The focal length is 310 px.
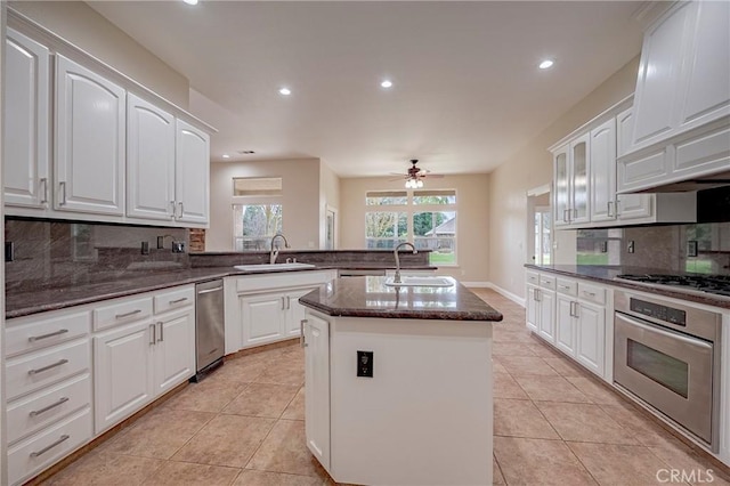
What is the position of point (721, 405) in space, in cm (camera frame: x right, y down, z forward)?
(182, 83, 158)

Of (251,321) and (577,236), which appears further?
(577,236)

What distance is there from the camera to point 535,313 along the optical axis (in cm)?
362

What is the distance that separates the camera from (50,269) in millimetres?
2027

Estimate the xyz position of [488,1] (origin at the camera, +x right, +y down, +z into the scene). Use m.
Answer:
(0.88, -1.72, 2.20)

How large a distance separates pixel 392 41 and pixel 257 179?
5.14m

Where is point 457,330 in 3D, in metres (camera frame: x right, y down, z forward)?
(0.42, 0.39, 1.39)

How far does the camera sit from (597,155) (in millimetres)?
2926

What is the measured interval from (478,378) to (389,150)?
16.7 ft

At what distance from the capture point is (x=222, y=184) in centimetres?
685

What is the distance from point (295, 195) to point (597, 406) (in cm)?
576

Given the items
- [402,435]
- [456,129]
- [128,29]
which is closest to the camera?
[402,435]

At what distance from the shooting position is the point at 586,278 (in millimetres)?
2619

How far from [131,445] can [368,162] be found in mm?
6015

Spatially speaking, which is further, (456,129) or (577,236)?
(456,129)

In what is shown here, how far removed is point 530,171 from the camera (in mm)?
5297

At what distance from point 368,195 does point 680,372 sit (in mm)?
7191

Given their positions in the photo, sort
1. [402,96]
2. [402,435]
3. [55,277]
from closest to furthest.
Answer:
[402,435] → [55,277] → [402,96]

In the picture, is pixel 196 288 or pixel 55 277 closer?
pixel 55 277

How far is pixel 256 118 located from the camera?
4398 millimetres

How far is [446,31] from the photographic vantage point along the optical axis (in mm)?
2521

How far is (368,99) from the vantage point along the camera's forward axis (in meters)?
3.78

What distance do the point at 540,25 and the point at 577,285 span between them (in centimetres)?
221
